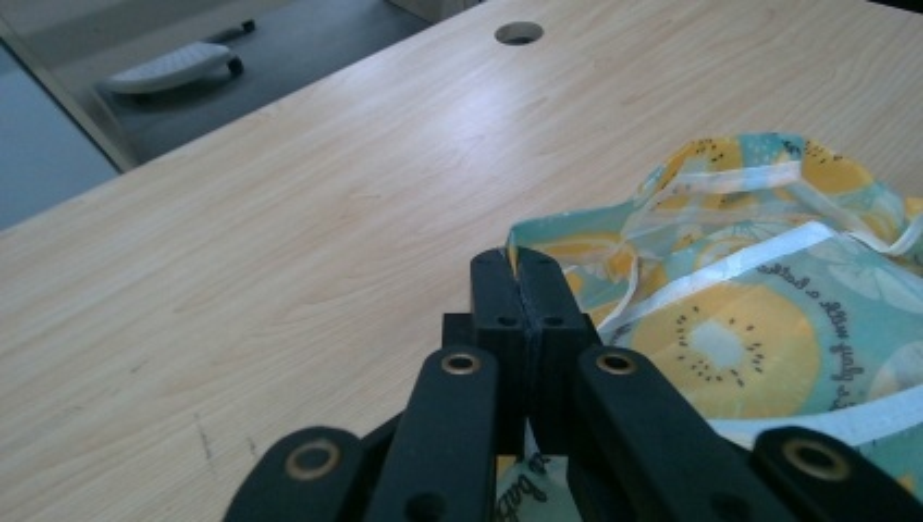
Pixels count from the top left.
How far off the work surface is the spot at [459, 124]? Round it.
Its height is 0in.

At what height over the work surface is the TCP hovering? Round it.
I'd estimate 6in.

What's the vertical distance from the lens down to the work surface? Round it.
The camera is at 9in.

